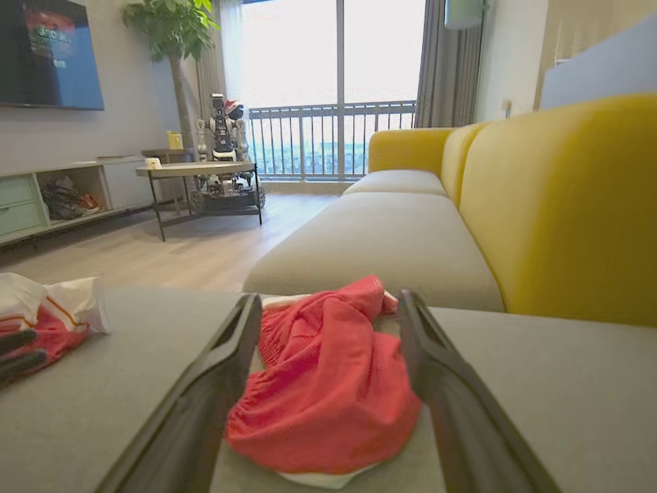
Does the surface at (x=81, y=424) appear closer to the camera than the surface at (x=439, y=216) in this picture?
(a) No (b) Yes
(b) Yes
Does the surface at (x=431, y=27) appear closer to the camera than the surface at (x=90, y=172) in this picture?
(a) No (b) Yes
(a) No
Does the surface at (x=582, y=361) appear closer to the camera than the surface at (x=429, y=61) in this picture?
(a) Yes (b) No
(a) Yes
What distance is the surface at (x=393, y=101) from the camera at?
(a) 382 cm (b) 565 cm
(a) 382 cm
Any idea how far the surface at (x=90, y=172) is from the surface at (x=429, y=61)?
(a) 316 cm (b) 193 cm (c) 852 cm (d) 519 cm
(a) 316 cm
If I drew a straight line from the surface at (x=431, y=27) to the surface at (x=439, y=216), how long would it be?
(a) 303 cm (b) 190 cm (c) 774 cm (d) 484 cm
(a) 303 cm
